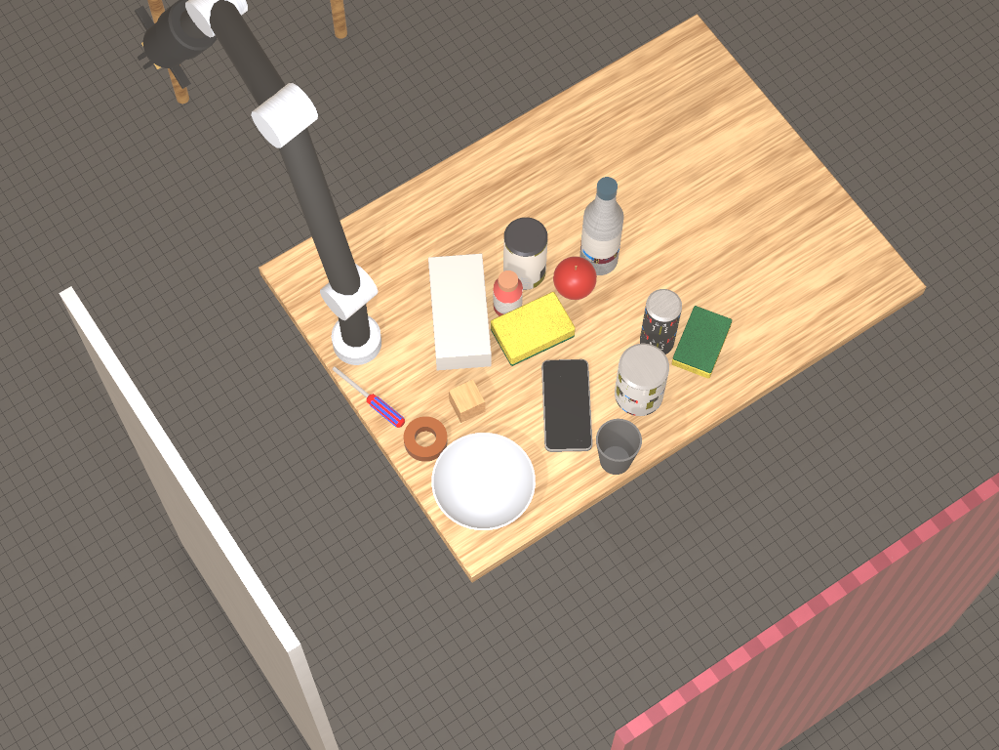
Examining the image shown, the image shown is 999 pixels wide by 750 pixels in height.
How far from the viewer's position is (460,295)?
2820 mm

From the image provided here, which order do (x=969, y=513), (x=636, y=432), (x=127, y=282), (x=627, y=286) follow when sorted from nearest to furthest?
(x=969, y=513) → (x=636, y=432) → (x=627, y=286) → (x=127, y=282)

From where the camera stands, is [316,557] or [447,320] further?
[316,557]

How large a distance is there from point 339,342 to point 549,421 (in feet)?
1.112

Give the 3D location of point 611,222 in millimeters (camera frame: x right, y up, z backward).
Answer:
(165, 225, -2746)

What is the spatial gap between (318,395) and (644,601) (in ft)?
2.570

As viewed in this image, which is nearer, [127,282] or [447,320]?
[447,320]

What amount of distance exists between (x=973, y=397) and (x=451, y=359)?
1453 mm

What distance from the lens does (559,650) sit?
3591mm

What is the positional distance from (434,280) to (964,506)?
873mm

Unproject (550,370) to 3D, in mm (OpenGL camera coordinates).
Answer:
(77, 7, -2815)

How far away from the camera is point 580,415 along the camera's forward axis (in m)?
2.787

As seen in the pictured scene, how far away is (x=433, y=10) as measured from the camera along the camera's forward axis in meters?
4.169

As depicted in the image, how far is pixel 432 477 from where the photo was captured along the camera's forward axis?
271.8cm

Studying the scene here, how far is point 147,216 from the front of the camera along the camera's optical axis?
396.1cm

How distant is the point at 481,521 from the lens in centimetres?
271.5

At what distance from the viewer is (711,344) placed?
2.813 metres
